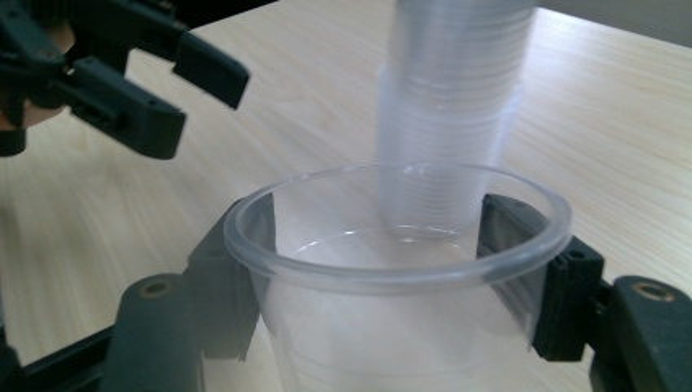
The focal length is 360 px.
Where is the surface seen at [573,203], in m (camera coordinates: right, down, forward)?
(0.153, 0.005, 0.236)

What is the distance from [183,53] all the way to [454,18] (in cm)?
13.5

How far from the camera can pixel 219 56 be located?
18.2 centimetres

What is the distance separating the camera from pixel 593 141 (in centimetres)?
27.7

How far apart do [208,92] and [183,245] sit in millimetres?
100

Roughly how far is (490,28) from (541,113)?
20.5 centimetres

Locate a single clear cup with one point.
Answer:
[392, 270]

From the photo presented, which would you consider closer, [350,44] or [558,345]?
[558,345]

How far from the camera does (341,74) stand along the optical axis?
0.363 m

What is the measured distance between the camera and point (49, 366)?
61 mm

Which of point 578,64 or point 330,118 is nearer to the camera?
point 330,118

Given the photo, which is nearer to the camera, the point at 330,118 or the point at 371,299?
the point at 371,299

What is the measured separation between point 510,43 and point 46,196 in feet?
1.061

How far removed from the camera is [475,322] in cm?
6.9

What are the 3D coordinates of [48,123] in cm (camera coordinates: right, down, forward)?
(-28.0, -6.8, 33.2)

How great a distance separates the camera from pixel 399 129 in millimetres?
175

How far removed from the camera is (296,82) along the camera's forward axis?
0.358 m

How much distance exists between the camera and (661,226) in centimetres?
22.1
